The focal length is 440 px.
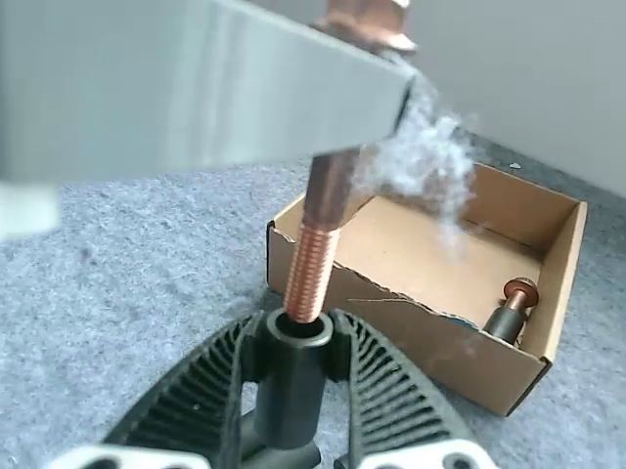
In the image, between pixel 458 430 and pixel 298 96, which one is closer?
pixel 298 96

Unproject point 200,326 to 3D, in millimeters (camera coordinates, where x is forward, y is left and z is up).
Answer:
(245, 69, -51)

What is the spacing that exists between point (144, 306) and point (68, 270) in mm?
57

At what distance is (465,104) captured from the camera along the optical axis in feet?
1.530

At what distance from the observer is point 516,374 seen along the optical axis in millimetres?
202

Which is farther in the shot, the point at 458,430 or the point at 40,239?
the point at 40,239

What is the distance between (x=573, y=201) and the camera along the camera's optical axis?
0.975 feet

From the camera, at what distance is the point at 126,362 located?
0.224 metres

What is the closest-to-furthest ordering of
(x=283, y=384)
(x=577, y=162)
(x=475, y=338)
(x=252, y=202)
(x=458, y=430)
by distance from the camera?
1. (x=458, y=430)
2. (x=283, y=384)
3. (x=475, y=338)
4. (x=252, y=202)
5. (x=577, y=162)

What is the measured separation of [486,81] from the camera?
1.451ft

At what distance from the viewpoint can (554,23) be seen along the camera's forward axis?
38.2cm

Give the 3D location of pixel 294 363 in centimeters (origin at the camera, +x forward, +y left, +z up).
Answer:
(10.9, 0.7, -3.2)

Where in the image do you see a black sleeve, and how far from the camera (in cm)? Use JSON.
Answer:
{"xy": [290, 382], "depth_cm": 11.2}

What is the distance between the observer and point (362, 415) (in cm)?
8.5

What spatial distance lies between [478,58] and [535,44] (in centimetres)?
5.4

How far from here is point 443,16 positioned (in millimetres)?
441

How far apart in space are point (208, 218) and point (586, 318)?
262 millimetres

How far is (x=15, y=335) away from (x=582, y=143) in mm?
458
